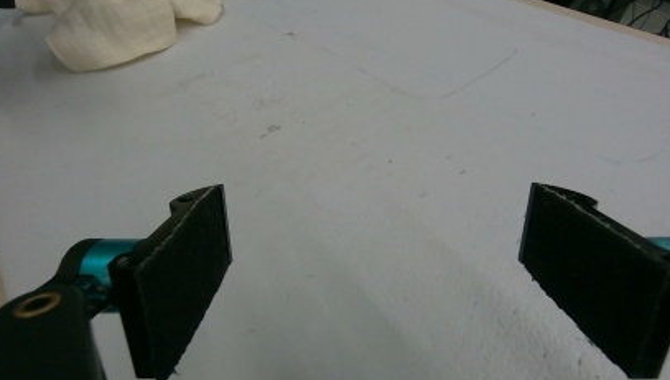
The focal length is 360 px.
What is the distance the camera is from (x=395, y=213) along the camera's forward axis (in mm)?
194

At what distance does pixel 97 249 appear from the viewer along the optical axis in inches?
2.84

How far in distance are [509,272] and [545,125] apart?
0.13m

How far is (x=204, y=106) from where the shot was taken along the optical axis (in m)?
0.26

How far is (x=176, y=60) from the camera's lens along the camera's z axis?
0.31 metres

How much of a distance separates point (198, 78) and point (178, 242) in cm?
25.0

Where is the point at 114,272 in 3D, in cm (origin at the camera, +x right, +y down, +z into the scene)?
(-3.7, 1.4, 6.1)

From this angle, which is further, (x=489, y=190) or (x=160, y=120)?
(x=160, y=120)

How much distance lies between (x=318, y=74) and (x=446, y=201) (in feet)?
0.51

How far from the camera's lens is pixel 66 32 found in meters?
0.28

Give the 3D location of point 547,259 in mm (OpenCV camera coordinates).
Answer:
(54, 17, 90)

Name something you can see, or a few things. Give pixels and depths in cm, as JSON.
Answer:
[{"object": "cloth", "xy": [120, 25], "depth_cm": 29.7}]

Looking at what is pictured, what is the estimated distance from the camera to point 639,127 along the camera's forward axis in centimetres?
24.4

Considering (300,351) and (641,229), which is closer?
(300,351)

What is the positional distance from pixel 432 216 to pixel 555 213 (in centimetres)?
10.7

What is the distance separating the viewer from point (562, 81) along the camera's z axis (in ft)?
0.93

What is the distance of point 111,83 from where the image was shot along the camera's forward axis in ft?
0.94

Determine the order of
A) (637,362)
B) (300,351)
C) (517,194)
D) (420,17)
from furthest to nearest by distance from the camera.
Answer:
(420,17), (517,194), (300,351), (637,362)
